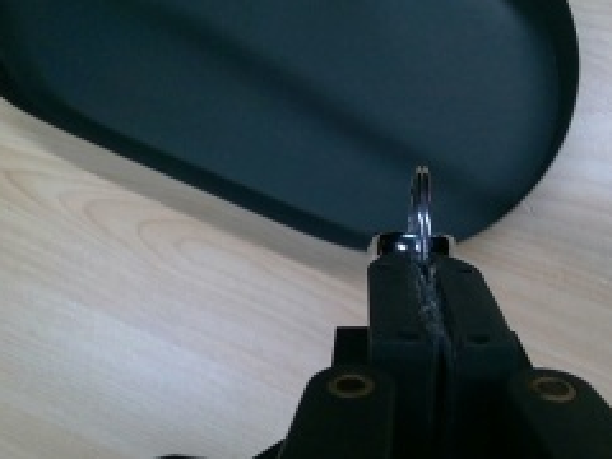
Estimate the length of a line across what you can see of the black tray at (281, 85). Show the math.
True size ~ 25.5 cm
Opposite edges: (26, 110), (569, 110)
Size in pixels = 569 - 26 = 543 px
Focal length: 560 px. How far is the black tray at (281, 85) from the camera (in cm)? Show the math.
Depth = focal length * true size / size in pixels = 560 * 25.5 / 543 = 26.3 cm
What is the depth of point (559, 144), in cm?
24.6
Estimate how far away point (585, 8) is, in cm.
25.5
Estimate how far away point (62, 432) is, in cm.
27.5
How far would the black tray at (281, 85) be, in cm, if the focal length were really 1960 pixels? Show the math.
Depth = focal length * true size / size in pixels = 1960 * 25.5 / 543 = 92.0 cm
